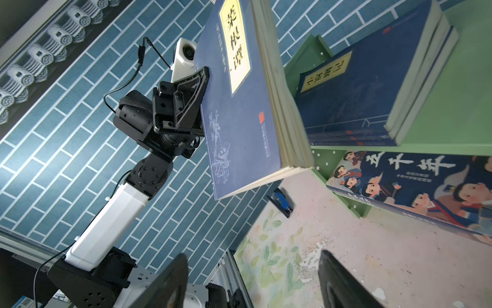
Point to the large cartoon book.
=> column 412, row 181
